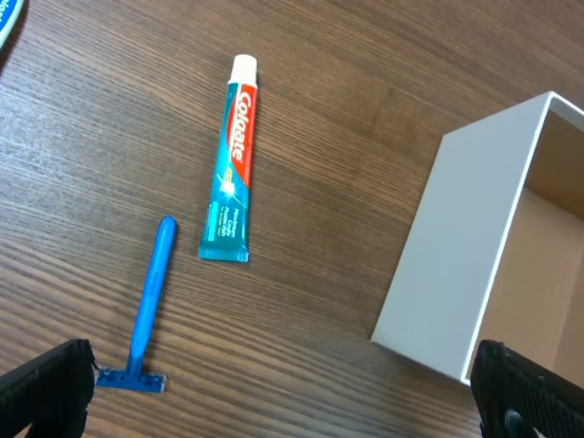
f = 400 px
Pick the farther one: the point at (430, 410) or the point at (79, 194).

The point at (430, 410)

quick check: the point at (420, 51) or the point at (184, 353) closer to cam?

The point at (184, 353)

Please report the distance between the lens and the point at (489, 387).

88 millimeters

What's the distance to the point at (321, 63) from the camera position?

313 millimeters

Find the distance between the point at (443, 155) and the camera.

326 millimeters

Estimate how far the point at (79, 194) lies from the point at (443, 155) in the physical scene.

275 millimeters

